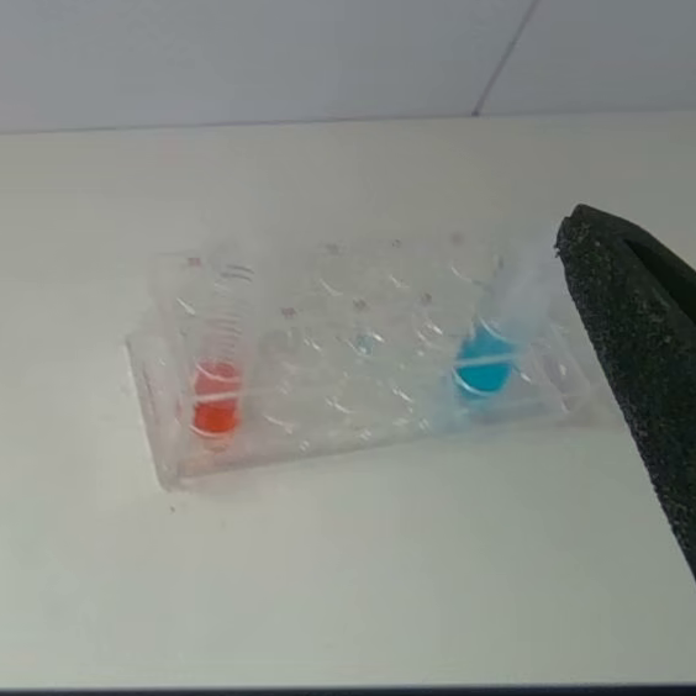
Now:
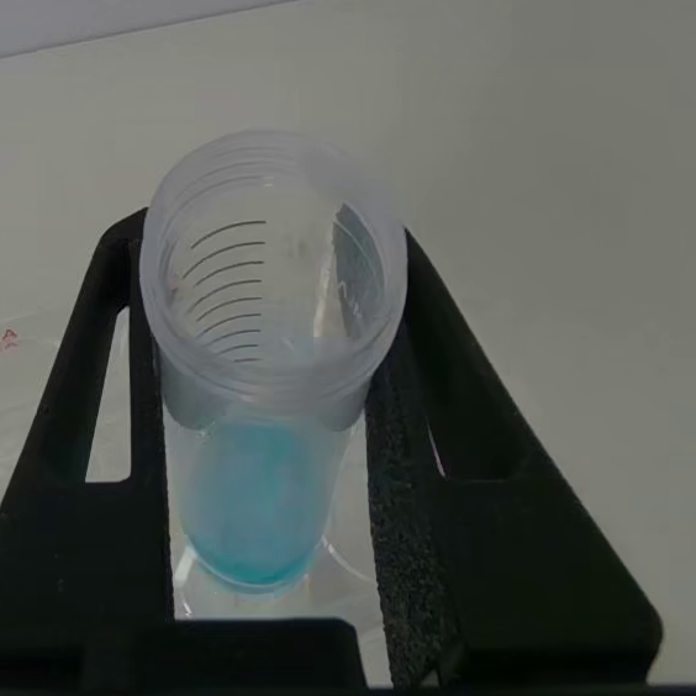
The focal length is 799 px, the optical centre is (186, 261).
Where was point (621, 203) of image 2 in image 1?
hidden
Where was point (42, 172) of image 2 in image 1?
[309, 186]
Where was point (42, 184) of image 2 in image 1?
[310, 192]
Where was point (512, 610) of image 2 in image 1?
on the gripper
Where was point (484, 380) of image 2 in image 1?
on the gripper
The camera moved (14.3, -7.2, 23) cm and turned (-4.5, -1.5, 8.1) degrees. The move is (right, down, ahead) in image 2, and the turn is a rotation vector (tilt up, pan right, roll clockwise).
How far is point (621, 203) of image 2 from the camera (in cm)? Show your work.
Match in image 1: hidden, so can't triangulate
Depth ~ 31.4 cm
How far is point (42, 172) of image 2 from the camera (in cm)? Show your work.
Match in image 1: (309, 186)
Lens distortion: small
Without the rotation = (309, 186) rotated by (4.5, 1.5, -8.1) degrees = (315, 103)
Shift in x = 315 - 42 = 273 px
Pixels from centre = 315 - 186 = 129 px
Depth = (focal length * move right - pixels from centre * move ahead) / shift = (799 * 14.3 - 129 * 23) / 273 = (11425.7 - 2967) / 273 = 8458.7 / 273 = 31.0 cm
